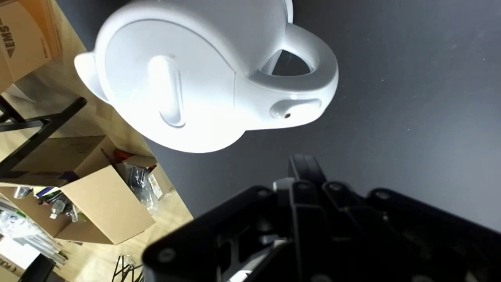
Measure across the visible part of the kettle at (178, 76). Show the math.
Physical size ≈ 20.4 cm
Endpoints: (79, 76), (338, 76)
Size in the image = 338 - 79 = 259 px
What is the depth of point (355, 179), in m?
0.48
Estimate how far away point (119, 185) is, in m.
1.60
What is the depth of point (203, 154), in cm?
52.4
